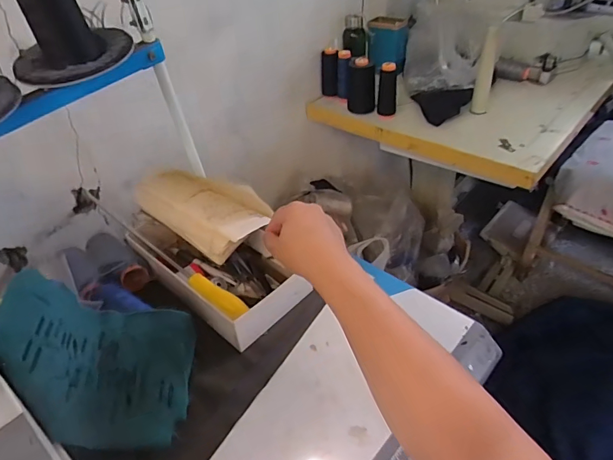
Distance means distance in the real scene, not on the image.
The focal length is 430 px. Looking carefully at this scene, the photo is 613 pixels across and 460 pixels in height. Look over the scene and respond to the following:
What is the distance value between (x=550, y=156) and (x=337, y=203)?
18.35 inches

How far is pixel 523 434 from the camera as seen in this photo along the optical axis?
0.318 metres

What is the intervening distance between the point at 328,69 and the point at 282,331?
28.13 inches

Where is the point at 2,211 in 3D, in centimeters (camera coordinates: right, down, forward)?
(-43.8, -2.6, 62.6)

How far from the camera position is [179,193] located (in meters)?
0.616

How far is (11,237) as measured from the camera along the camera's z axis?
2.148 feet

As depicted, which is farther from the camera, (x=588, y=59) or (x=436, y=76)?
(x=588, y=59)

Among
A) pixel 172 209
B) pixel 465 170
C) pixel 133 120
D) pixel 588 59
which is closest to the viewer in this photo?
pixel 172 209

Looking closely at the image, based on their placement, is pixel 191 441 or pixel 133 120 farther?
pixel 133 120

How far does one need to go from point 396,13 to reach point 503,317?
971 mm

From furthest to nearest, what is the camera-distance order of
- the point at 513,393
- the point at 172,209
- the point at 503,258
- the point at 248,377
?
1. the point at 503,258
2. the point at 513,393
3. the point at 172,209
4. the point at 248,377

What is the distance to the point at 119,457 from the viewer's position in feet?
1.365

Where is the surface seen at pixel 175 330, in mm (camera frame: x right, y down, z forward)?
(-148, 114, 490)

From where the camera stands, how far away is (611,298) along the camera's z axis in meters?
1.366

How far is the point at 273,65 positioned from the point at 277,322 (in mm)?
611

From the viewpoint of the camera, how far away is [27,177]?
0.639m

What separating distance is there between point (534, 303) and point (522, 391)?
0.345 m

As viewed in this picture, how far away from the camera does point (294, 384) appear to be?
1.576 feet

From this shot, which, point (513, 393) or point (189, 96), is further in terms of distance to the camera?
point (513, 393)

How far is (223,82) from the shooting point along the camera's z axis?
0.840 m

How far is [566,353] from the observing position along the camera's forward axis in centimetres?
146.2

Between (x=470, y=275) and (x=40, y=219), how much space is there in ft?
4.486

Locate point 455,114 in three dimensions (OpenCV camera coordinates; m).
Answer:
(0.334, -0.259, 0.969)
